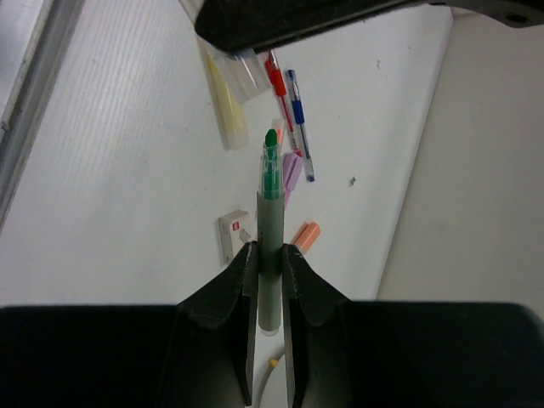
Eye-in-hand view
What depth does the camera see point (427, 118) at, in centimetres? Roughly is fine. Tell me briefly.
Point (427, 118) has a depth from the camera of 77 centimetres.
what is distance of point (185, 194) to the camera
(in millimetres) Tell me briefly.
The z-distance from the camera to point (185, 194) is 312 millimetres.
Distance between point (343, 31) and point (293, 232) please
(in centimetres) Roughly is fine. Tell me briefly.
The distance separating point (343, 31) and point (293, 232) is roughly 28 centimetres.
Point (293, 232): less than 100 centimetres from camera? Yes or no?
Yes
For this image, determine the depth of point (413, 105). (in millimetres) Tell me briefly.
The camera sees point (413, 105) at a depth of 700 millimetres.
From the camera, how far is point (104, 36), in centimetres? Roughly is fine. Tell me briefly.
Point (104, 36) sits 24 centimetres from the camera.
